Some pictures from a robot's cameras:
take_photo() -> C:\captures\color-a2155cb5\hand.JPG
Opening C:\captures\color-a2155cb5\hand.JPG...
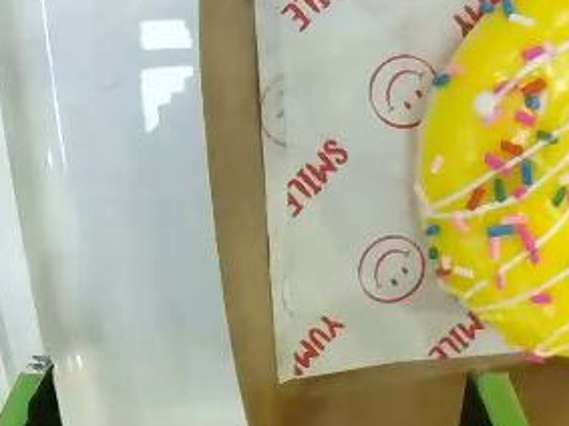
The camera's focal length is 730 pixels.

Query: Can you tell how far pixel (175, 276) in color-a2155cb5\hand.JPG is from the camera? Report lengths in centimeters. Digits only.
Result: 18.0
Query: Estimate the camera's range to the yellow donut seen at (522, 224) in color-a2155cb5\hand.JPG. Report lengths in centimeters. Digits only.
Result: 15.0
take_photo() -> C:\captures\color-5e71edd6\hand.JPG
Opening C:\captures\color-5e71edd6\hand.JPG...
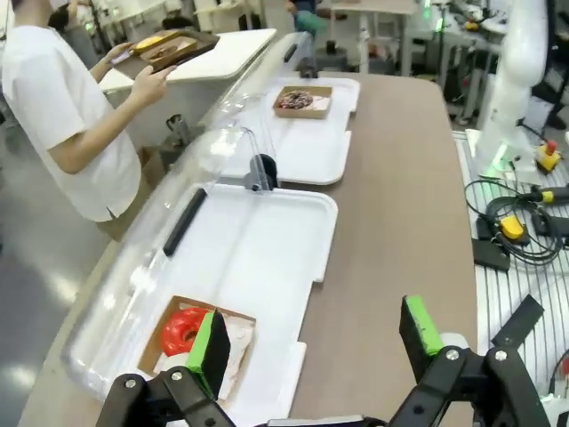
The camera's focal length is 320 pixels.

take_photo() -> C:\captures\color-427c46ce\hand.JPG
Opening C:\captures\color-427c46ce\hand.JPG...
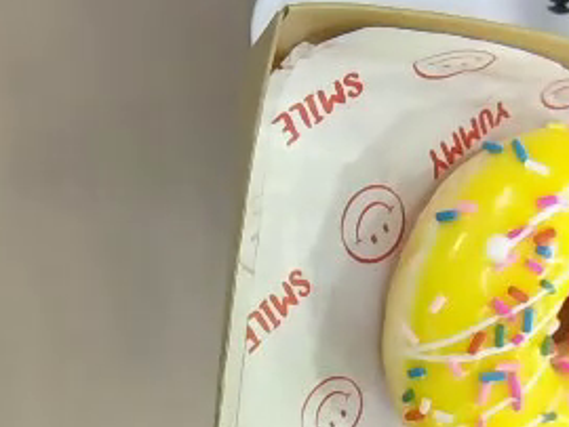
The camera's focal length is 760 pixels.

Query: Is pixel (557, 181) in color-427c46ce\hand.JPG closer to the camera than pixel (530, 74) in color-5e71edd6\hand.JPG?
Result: Yes
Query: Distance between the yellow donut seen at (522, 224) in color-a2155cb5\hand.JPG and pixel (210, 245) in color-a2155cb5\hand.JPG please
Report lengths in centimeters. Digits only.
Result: 7.5
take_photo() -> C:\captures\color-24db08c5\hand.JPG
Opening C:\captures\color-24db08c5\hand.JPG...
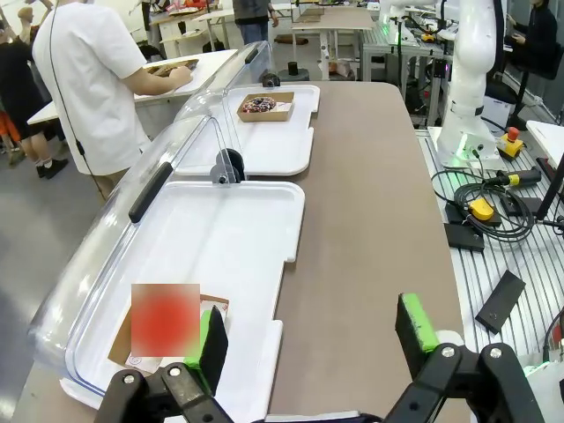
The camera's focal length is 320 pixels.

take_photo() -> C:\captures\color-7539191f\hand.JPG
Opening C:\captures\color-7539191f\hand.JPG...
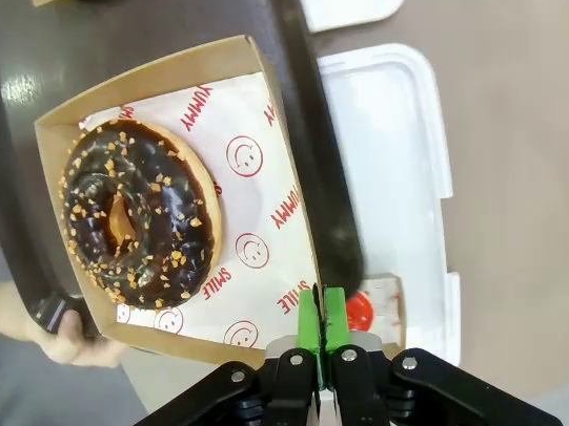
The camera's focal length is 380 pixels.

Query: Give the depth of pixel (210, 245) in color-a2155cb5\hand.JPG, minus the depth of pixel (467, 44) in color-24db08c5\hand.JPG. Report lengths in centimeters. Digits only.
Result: -44.8
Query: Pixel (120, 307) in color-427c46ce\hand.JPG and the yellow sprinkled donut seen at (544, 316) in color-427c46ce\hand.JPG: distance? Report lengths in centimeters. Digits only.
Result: 31.9
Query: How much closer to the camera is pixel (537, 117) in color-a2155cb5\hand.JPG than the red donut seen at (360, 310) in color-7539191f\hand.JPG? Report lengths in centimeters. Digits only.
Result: 31.2
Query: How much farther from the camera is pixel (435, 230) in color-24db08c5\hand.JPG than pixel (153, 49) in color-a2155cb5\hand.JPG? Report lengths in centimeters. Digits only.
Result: 34.6
